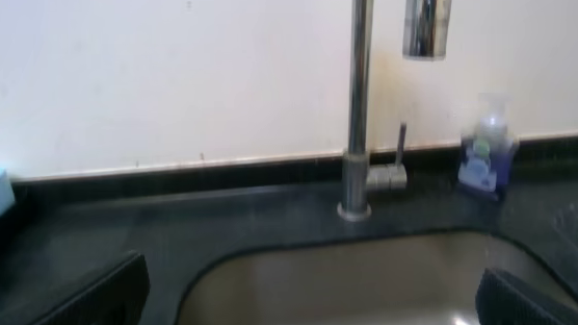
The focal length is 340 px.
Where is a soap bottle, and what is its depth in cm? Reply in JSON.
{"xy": [491, 145], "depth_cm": 50.0}
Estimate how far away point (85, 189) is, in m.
0.516
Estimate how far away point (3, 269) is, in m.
0.420
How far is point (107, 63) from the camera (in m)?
0.458
